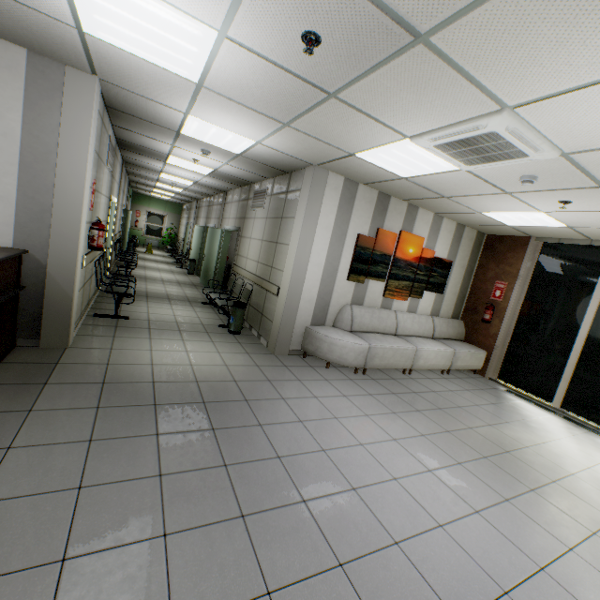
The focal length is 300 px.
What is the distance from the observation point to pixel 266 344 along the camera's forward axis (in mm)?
5688

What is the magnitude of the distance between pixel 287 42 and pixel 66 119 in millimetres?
2850

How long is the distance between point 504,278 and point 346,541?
684cm

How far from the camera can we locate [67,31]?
8.64 feet

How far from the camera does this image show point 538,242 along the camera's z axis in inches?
256

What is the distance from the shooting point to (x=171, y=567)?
1684 millimetres

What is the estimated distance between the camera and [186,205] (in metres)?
18.9

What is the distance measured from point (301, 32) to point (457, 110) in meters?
1.40

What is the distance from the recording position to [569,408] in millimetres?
5766

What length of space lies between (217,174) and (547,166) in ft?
21.5

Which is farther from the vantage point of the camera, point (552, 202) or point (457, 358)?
point (457, 358)

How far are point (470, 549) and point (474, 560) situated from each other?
8 centimetres

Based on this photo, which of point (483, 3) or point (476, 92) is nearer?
point (483, 3)

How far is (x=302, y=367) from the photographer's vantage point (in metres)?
5.10

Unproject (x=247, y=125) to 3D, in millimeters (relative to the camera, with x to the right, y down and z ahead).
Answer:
(-665, -2233, 3832)

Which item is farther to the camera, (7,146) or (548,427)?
(548,427)

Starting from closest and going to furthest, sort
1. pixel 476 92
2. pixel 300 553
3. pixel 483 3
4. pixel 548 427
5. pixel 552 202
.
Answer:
1. pixel 483 3
2. pixel 300 553
3. pixel 476 92
4. pixel 552 202
5. pixel 548 427

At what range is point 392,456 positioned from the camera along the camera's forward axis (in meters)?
3.17

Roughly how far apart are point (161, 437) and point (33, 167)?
3.33m

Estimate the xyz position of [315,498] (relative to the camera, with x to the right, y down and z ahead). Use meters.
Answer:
(0.12, 1.58, 2.39)

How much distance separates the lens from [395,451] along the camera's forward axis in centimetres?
327

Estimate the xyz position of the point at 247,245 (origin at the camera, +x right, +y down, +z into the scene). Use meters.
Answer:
(-1.29, -1.36, 7.41)

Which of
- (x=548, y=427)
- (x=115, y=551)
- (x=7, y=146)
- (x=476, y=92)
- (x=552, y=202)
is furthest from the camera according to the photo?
(x=548, y=427)
